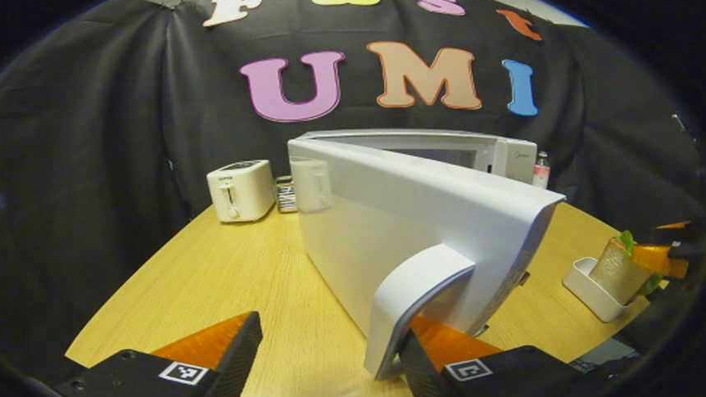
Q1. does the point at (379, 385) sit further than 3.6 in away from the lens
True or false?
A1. true

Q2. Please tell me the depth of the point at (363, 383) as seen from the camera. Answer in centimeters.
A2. around 19.4 cm

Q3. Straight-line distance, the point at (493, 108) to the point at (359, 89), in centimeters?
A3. around 45.1 cm

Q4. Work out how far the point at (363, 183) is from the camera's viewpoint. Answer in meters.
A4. around 0.188 m

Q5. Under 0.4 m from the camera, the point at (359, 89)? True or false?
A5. false

